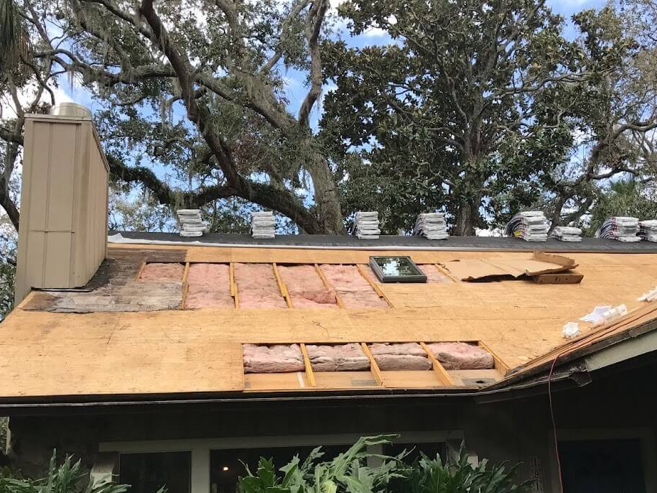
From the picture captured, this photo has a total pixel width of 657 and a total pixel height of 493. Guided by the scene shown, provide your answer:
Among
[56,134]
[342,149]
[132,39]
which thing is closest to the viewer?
[56,134]

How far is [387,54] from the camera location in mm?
18109

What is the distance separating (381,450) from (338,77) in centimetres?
1520

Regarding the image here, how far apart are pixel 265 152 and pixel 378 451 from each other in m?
11.9

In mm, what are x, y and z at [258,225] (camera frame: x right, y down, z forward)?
(-1019, -308, 8873)

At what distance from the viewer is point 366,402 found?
13.0 feet

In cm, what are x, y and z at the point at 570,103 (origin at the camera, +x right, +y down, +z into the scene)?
(684, -405, 1698)

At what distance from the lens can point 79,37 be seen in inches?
560

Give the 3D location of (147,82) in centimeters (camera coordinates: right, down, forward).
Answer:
(-443, -402, 1506)

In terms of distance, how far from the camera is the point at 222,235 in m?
8.80

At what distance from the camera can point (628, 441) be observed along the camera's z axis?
4.82 m

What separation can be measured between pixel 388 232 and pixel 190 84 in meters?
7.31

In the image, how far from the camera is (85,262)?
5847 millimetres

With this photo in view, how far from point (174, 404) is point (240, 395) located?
0.39 meters

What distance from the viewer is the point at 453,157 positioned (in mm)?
19008

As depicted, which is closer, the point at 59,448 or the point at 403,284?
the point at 59,448

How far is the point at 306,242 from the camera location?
8.57 meters

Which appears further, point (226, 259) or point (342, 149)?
point (342, 149)

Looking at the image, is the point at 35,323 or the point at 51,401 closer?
the point at 51,401

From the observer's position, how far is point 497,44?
18.6m

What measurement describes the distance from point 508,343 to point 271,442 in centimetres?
199

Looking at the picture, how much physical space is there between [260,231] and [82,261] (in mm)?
3359

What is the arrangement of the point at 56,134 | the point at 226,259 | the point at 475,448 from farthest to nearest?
1. the point at 226,259
2. the point at 56,134
3. the point at 475,448
